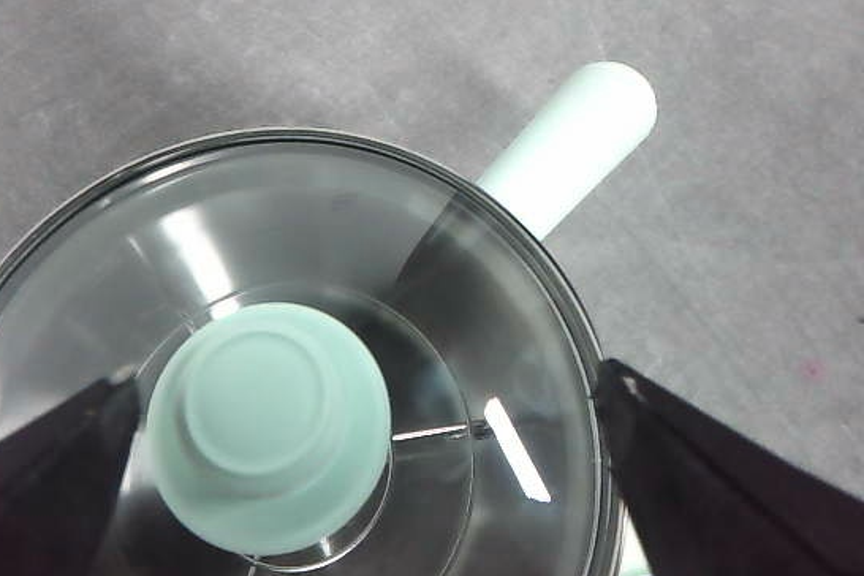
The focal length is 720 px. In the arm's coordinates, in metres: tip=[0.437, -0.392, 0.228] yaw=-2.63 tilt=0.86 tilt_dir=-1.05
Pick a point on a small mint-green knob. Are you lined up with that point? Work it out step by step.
Small mint-green knob: at (268, 418)
Spot straight below the gripper: (376, 412)
Error right in the image ≈ -0.019 m
Error up in the image ≈ -0.004 m
Image right, in the arm's axes = (cos(yaw), sin(yaw)) = (cos(-2.63), sin(-2.63)) = (-0.872, -0.490)
Image up, in the arm's axes = (-sin(yaw), cos(yaw)) = (0.490, -0.872)
Move = error right × image right + error up × image up = -0.019 × (-0.872, -0.490) + (-0.004) × (0.490, -0.872) = (0.015, 0.013) m
New position = tip + move = (0.437, -0.392) + (0.015, 0.013) = (0.452, -0.379) m
Length of the move = √(0.015² + 0.013²) = 0.01985 m
Lined up (within 0.02 m)? 0.01985 < 0.02, so yes
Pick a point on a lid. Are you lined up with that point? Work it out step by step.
Lid: at (342, 227)
Spot straight below the gripper: (376, 412)
Error right in the image ≈ -0.008 m
Error up in the image ≈ 0.056 m
Image right, in the arm's axes = (cos(yaw), sin(yaw)) = (cos(-2.63), sin(-2.63)) = (-0.872, -0.490)
Image up, in the arm's axes = (-sin(yaw), cos(yaw)) = (0.490, -0.872)
Move = error right × image right + error up × image up = -0.008 × (-0.872, -0.490) + 0.056 × (0.490, -0.872) = (0.034, -0.045) m
New position = tip + move = (0.437, -0.392) + (0.034, -0.045) = (0.471, -0.437) m
Length of the move = √(0.034² + (-0.045)²) = 0.056 m
Lined up (within 0.02 m)? 0.056 ≥ 0.02, so no
